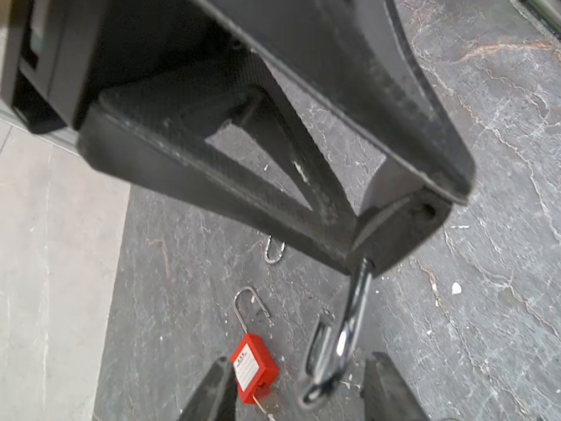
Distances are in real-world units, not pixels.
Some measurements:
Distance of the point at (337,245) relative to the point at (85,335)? Roughly 0.666 m.
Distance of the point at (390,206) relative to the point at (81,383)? Roughly 0.671 m.
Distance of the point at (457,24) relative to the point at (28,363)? Roughly 0.698 m.
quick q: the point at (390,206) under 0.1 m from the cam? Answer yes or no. Yes
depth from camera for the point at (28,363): I'd say 0.579 m.
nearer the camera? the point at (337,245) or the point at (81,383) The point at (337,245) is nearer.
